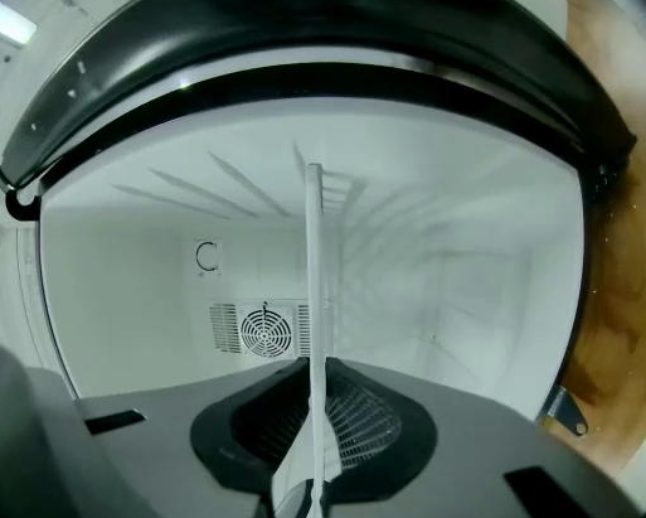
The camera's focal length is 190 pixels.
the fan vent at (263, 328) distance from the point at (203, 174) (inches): 9
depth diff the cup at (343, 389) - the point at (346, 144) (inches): No cup in this image
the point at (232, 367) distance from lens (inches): 11
